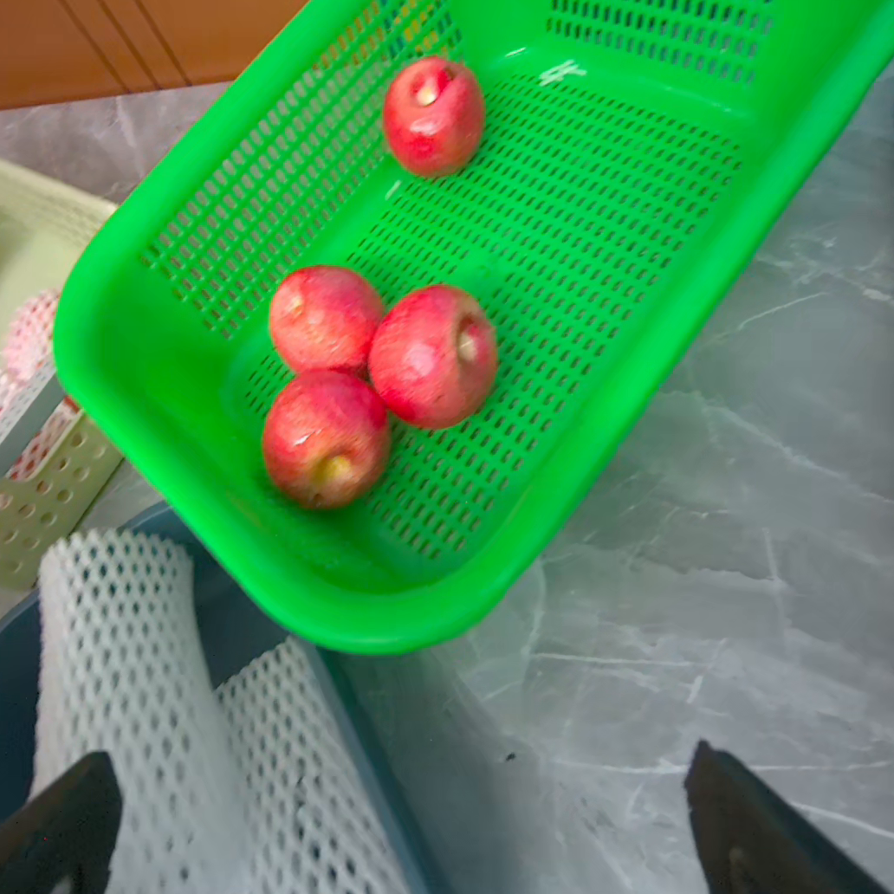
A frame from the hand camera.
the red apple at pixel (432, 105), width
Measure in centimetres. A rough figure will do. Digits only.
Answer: 6
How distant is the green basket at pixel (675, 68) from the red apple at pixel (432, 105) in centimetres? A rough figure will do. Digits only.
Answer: 15
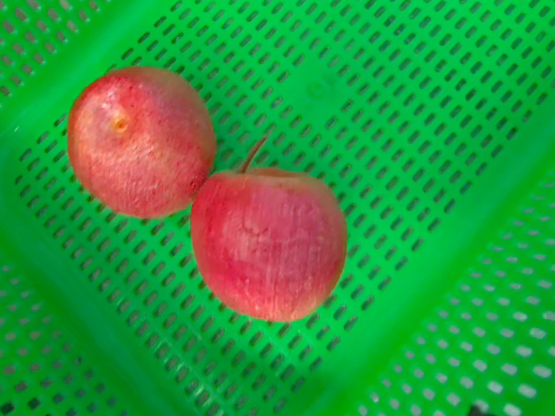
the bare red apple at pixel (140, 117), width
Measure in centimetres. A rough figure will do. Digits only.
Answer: 6
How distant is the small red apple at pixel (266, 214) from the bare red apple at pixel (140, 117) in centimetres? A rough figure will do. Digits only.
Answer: 6
